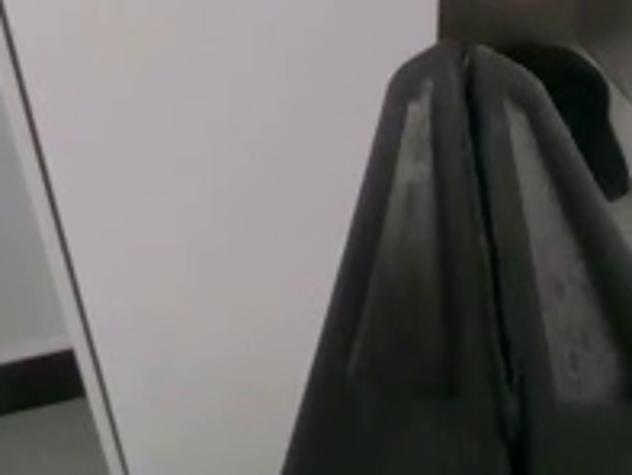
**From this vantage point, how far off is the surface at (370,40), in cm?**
about 62.2 cm

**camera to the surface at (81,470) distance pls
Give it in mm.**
about 1089 mm

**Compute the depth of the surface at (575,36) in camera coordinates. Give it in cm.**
about 96.5 cm

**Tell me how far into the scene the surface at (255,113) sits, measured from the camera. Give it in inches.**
about 25.1 in

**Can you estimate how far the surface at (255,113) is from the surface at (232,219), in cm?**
about 8.3 cm

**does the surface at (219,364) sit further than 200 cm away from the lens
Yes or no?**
no

